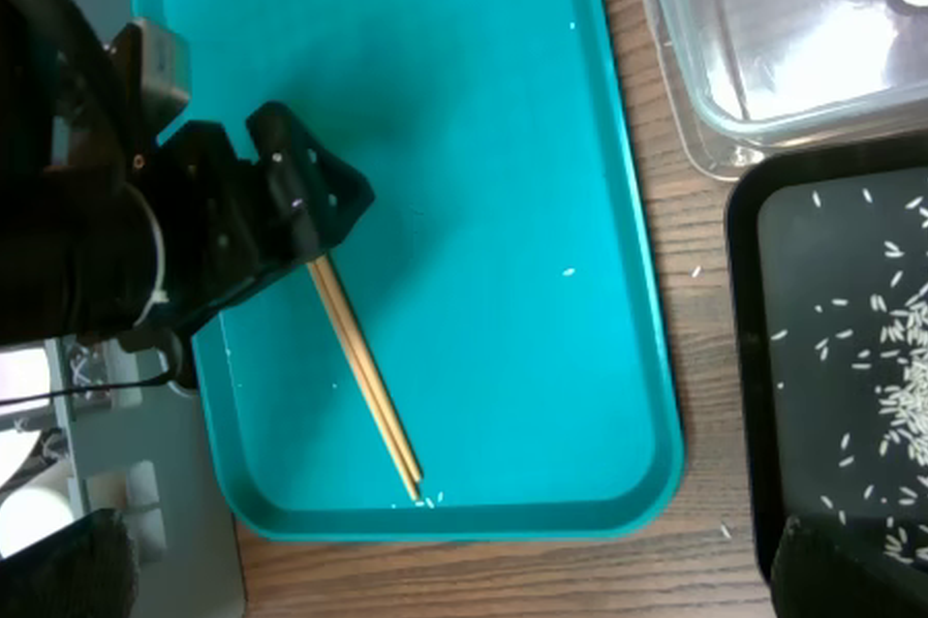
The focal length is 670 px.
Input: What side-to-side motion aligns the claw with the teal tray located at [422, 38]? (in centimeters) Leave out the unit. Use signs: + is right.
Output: -1.8
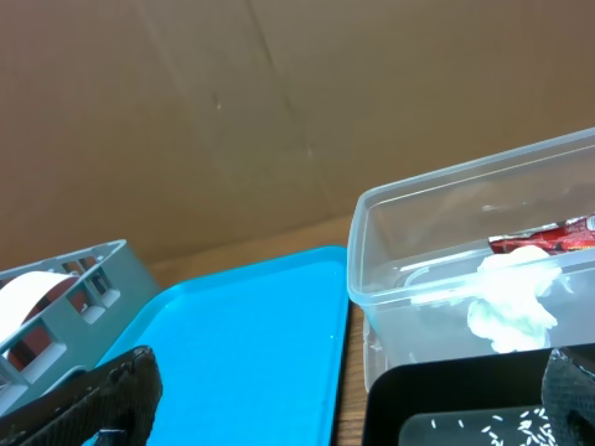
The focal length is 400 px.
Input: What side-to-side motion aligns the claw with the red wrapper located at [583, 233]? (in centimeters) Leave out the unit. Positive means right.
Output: +20.7
